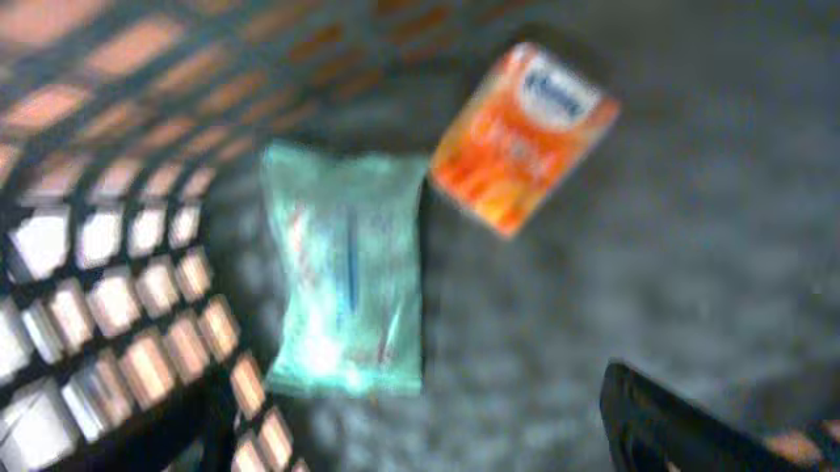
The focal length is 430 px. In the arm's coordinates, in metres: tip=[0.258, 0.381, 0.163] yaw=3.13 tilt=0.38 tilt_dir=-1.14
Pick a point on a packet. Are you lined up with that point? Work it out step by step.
Packet: at (343, 202)
Spot straight below the gripper: (461, 272)
Error right in the picture ≈ -0.056 m
Error up in the picture ≈ 0.036 m
Picture right, in the arm's axes = (cos(yaw), sin(yaw)) = (cos(3.13), sin(3.13)) = (-1.000, 0.012)
Picture up, in the arm's axes = (-sin(yaw), cos(yaw)) = (-0.012, -1.000)
Move = error right × picture right + error up × picture up = -0.056 × (-1.000, 0.012) + 0.036 × (-0.012, -1.000) = (0.056, -0.037) m
Target = tip + move = (0.258, 0.381) + (0.056, -0.037) = (0.314, 0.344) m
Distance to move = √(0.056² + (-0.037)²) = 0.067 m
Lined up (within 0.02 m)? 0.067 ≥ 0.02, so no
